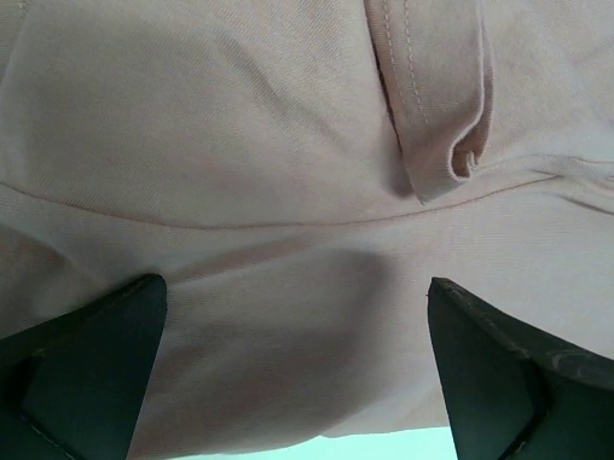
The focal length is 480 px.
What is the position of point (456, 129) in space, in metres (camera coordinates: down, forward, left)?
(-0.030, 0.142, -0.045)

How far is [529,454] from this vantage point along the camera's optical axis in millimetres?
78

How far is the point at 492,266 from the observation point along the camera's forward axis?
20.0 cm

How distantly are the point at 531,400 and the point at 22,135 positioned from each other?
129 millimetres

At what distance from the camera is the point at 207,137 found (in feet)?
0.44

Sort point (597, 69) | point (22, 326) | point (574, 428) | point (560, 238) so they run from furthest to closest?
point (560, 238)
point (597, 69)
point (22, 326)
point (574, 428)

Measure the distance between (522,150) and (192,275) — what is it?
4.85 inches

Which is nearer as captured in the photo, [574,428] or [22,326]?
[574,428]

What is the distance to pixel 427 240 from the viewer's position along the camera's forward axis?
18.4 centimetres

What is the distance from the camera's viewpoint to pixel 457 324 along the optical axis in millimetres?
117

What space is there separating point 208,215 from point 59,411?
67mm

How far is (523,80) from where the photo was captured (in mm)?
166

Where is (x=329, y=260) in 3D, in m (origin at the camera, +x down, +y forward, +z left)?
(0.011, 0.169, -0.008)

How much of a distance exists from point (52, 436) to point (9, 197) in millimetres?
66

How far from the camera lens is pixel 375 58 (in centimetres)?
14.6

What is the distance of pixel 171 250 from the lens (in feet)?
0.46

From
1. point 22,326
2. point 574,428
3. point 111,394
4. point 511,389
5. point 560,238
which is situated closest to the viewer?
point 574,428

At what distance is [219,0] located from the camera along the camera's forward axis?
12.5cm

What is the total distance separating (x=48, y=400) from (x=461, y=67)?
0.13 metres

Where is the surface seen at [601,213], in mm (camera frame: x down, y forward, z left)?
(-8, 211, -133)

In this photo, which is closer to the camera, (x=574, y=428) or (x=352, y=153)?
(x=574, y=428)

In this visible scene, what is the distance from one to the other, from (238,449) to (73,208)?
0.11m
